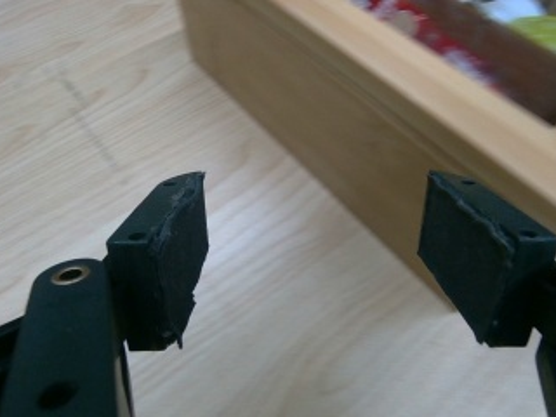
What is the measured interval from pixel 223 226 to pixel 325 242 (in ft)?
0.17

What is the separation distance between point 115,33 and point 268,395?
0.27m

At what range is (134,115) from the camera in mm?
237

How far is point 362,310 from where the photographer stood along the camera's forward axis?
173 millimetres

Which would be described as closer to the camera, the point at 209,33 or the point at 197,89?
the point at 209,33

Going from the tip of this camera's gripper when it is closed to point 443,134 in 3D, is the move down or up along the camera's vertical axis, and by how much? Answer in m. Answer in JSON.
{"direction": "up", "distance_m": 0.026}

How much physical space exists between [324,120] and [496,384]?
5.35 inches

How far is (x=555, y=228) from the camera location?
106mm

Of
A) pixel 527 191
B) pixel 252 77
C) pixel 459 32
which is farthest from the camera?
pixel 252 77

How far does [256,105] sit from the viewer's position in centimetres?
21.9

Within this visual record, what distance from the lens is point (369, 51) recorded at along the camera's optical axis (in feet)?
0.44

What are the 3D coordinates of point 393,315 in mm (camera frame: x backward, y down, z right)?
(-171, 49, 53)

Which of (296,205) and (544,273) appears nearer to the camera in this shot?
(544,273)

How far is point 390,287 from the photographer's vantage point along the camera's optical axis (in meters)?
0.18

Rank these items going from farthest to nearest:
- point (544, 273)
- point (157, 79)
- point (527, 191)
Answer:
point (157, 79)
point (527, 191)
point (544, 273)

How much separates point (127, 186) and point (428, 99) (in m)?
0.16

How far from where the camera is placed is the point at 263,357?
0.16m

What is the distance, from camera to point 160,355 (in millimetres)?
165

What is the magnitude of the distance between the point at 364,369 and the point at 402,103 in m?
0.11

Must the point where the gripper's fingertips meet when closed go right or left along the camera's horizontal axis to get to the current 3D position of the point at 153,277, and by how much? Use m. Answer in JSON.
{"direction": "left", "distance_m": 0.038}

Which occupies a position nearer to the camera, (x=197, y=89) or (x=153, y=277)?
(x=153, y=277)

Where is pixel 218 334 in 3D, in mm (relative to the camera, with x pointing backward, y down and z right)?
(-169, 56, -27)

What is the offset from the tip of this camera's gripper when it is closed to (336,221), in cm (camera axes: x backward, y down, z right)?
(-8.5, 0.5, 1.7)

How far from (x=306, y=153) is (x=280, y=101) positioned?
3.0cm

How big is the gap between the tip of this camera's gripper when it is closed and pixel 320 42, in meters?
0.07

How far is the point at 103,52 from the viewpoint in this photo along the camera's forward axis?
0.27 metres

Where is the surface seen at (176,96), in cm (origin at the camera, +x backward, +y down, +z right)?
(-24.6, -7.2, -6.6)
